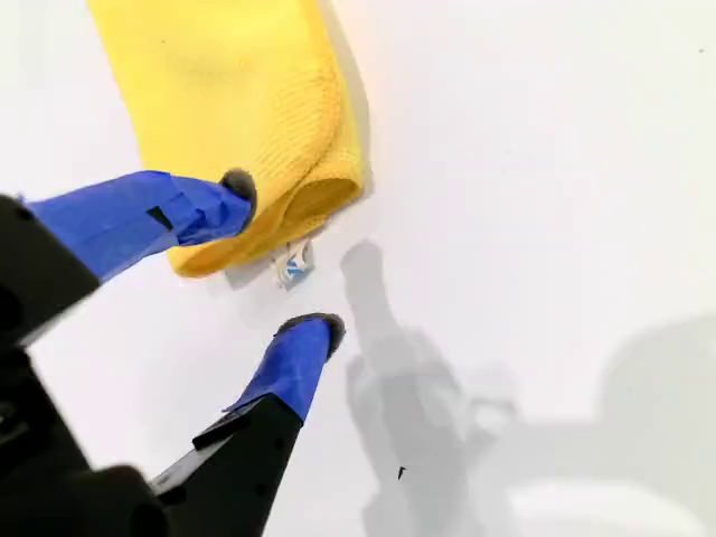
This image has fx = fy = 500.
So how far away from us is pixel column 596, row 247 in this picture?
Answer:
15.1 centimetres
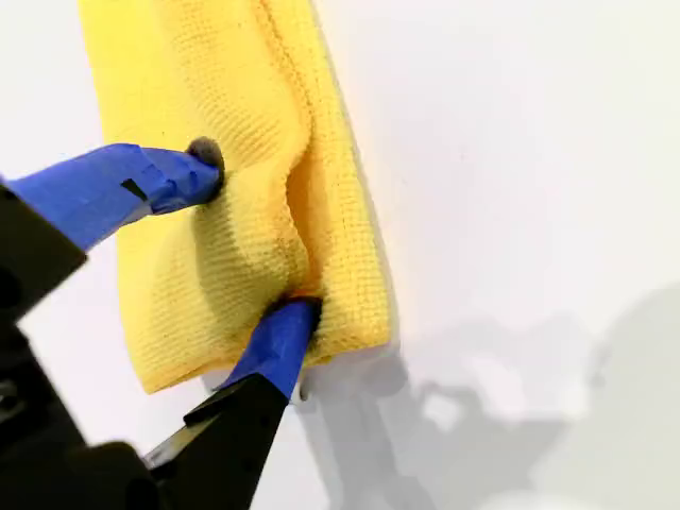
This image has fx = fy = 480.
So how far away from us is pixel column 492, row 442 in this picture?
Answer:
12.9 centimetres
